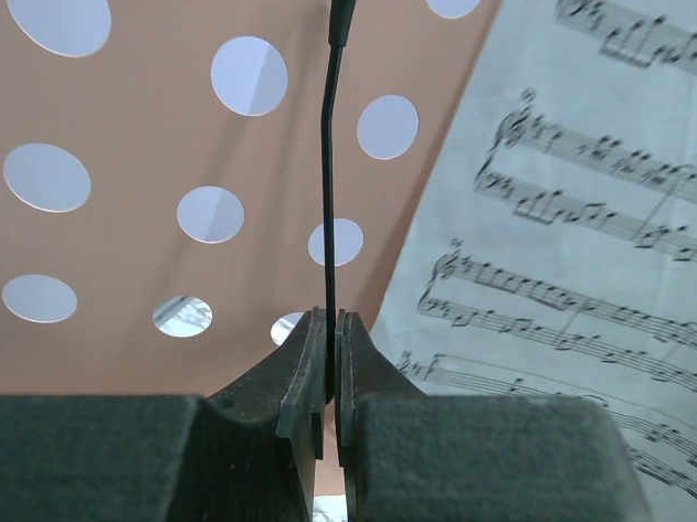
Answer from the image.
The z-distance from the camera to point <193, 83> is 116mm.
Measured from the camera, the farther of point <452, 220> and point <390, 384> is point <452, 220>.
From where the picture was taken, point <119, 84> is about 113mm away.
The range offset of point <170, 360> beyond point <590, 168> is 24mm.
